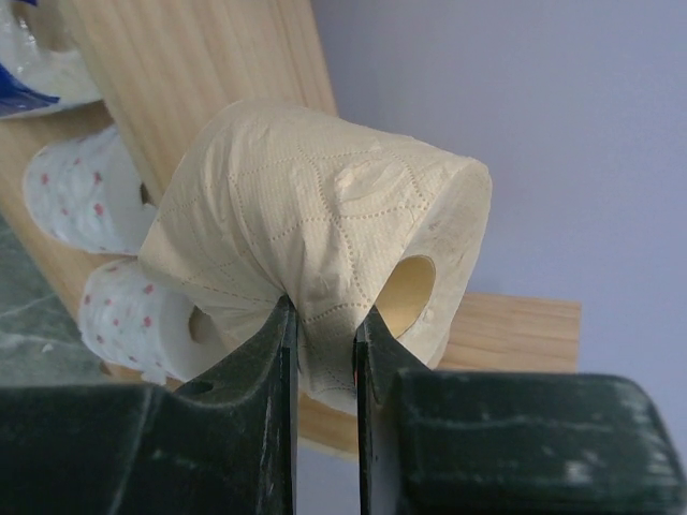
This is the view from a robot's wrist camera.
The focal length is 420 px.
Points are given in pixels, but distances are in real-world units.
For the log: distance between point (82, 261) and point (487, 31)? 423 millimeters
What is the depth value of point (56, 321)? 442 millimeters
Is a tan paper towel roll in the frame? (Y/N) Y
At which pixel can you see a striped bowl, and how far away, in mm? I don't see a striped bowl.
